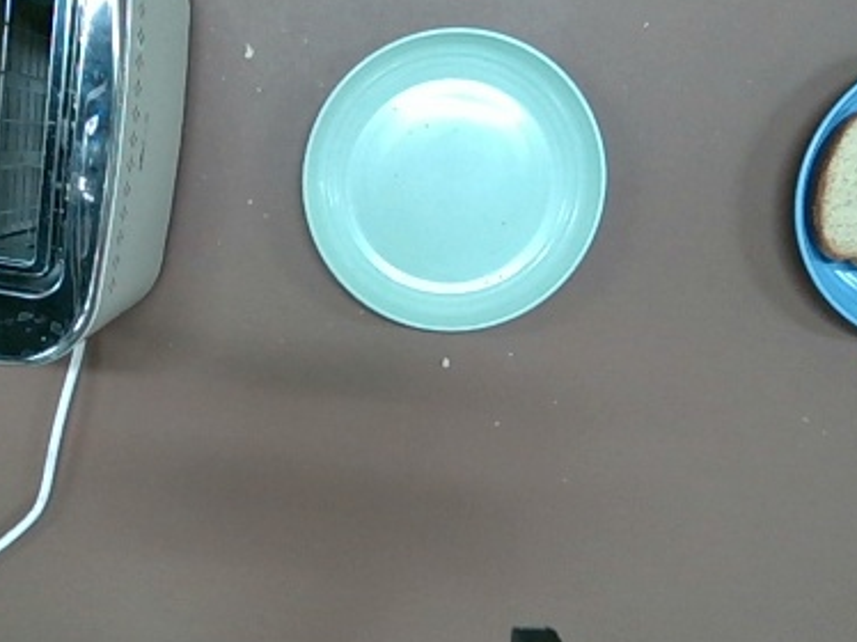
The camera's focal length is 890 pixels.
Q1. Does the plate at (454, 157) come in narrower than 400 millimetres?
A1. yep

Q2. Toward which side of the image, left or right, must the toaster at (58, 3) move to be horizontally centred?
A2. right

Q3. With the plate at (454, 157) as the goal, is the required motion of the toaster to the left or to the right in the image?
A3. right

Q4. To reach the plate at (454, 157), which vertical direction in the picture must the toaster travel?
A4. down

